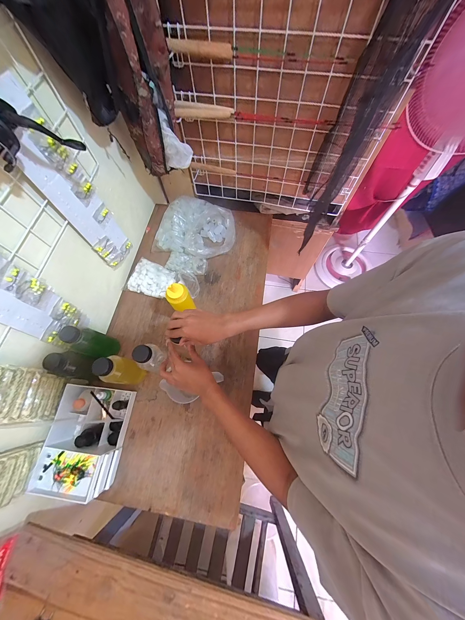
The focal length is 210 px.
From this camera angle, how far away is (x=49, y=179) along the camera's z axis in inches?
16.19

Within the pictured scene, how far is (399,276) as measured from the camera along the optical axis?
253mm

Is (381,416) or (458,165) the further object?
(458,165)

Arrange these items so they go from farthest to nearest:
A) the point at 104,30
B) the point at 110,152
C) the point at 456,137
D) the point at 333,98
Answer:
the point at 456,137 → the point at 110,152 → the point at 333,98 → the point at 104,30

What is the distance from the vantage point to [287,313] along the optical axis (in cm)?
44.2

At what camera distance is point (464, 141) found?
2.369ft

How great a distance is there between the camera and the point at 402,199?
0.99m

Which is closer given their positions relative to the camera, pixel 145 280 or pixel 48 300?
pixel 48 300

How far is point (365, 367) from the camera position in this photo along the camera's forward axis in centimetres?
24.0

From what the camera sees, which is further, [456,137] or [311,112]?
[456,137]

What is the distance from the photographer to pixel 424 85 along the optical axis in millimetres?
555

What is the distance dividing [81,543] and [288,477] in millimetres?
477

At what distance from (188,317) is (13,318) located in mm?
326

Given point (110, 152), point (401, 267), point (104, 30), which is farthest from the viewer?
point (110, 152)

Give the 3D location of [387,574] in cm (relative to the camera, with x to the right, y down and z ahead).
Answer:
(12.1, 20.7, 16.5)

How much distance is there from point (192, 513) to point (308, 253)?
1101mm

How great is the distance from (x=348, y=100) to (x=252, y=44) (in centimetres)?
26.1

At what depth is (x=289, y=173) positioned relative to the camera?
0.73 metres

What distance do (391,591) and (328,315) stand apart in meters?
0.35

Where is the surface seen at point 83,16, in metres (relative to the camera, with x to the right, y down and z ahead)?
(-0.241, -0.474, 0.341)

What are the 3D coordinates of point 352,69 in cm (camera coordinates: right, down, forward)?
(26.5, -53.3, 46.8)

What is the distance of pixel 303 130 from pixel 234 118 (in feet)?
0.66

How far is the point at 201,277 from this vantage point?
0.75 meters
